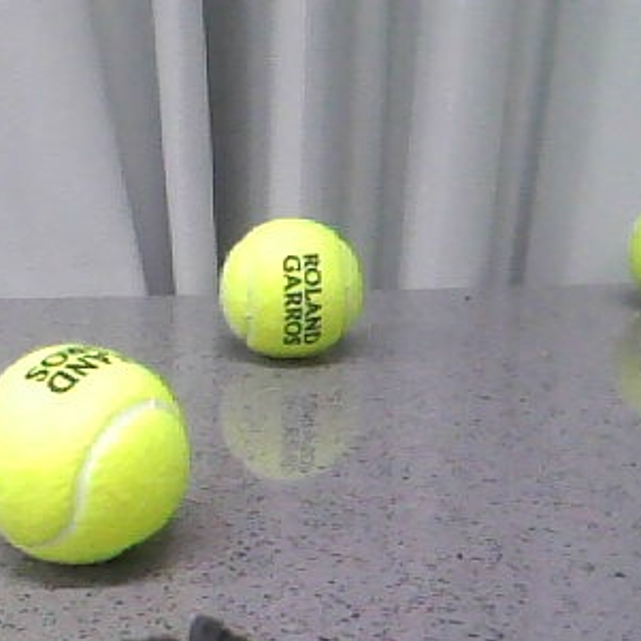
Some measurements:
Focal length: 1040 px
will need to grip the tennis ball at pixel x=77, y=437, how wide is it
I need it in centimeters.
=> 6.7
